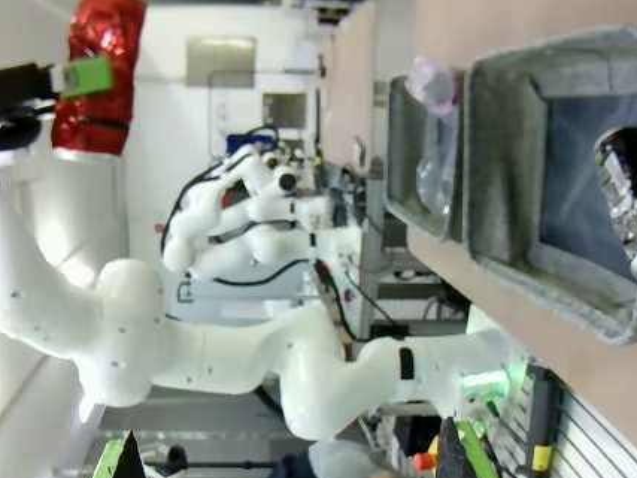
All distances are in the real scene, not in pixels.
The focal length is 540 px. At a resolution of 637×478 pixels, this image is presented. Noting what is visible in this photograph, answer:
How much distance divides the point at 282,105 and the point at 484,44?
4.99 m

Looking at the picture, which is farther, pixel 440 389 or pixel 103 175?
pixel 103 175

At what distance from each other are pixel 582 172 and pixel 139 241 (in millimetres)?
5662

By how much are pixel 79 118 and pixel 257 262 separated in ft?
5.10

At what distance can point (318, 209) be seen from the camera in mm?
2330

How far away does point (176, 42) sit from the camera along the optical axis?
17.840ft

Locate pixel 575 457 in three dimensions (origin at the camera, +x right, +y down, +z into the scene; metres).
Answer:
(0.373, 0.297, 0.680)

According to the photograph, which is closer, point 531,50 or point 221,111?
point 531,50

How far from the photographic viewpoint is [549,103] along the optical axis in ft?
1.77

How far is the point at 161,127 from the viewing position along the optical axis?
556.5 cm

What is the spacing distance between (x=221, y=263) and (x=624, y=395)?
63.75 inches

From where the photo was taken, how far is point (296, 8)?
518.3 cm

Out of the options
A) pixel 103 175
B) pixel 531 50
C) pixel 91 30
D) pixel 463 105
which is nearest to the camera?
pixel 91 30

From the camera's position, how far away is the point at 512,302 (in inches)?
25.24

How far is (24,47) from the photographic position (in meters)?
3.03

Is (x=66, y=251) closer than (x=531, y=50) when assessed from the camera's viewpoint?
No

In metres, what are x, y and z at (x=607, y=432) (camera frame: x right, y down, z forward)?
(0.383, 0.237, 0.616)

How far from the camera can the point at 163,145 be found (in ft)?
18.34

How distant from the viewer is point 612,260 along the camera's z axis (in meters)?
0.45

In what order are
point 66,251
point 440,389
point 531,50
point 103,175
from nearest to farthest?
point 531,50
point 440,389
point 66,251
point 103,175

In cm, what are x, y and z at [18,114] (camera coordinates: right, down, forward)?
(-21.4, -9.6, 35.2)

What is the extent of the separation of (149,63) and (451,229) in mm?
5464

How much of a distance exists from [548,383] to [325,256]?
122.0 cm
